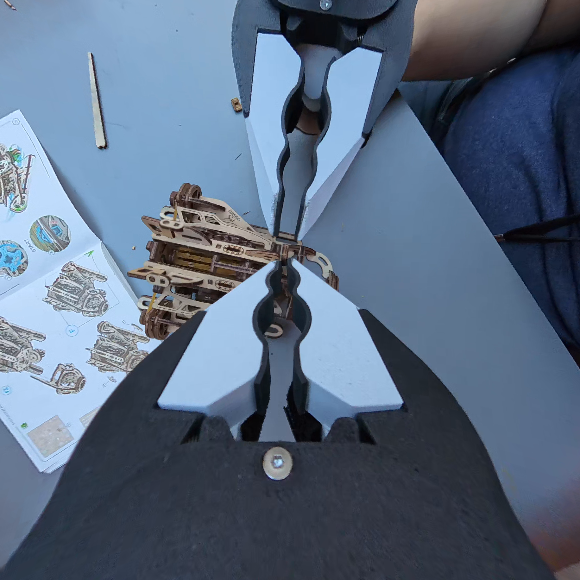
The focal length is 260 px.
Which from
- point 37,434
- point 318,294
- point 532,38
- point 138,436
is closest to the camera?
point 138,436

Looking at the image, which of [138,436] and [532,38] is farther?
[532,38]

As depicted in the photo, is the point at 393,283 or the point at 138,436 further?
the point at 393,283

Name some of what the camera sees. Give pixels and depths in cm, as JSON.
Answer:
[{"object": "grey tabletop", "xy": [166, 90], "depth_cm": 24.5}]

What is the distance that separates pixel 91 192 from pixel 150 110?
9.8cm

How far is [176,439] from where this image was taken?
58mm

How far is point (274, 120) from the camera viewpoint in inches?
5.33

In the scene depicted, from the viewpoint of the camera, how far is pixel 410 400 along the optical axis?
66 mm

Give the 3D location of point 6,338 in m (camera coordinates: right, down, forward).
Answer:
(-0.241, 0.041, 0.214)

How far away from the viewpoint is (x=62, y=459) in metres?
0.221

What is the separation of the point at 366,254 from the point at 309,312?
0.174 metres

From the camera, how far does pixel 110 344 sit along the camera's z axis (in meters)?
0.224

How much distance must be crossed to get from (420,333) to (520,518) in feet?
0.633

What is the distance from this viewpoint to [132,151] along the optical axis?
0.788 ft

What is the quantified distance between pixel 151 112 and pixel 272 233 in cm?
20.8

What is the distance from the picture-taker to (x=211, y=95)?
0.247 m

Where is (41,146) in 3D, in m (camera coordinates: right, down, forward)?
(-0.234, -0.136, 0.234)

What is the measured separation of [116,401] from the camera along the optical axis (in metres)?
0.065
